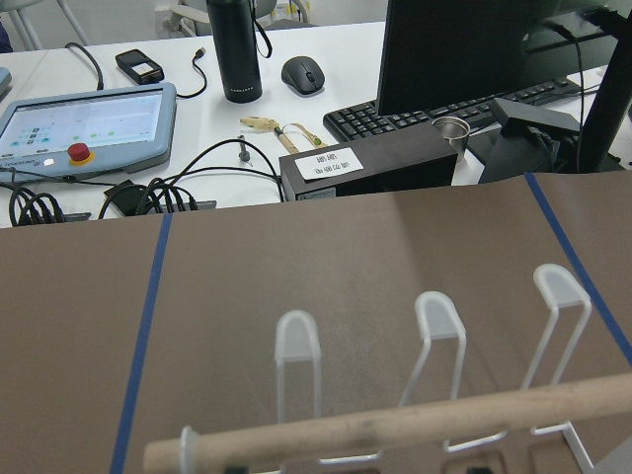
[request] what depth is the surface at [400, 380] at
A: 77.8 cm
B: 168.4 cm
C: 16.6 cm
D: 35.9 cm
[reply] D
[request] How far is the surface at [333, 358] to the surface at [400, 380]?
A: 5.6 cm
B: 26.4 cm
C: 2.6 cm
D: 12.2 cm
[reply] A
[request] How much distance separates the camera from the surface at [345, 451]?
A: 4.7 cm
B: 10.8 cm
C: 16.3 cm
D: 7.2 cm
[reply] C
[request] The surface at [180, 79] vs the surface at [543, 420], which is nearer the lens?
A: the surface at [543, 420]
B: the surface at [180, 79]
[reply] A
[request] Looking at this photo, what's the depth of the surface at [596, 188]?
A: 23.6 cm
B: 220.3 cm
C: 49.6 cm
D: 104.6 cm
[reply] C
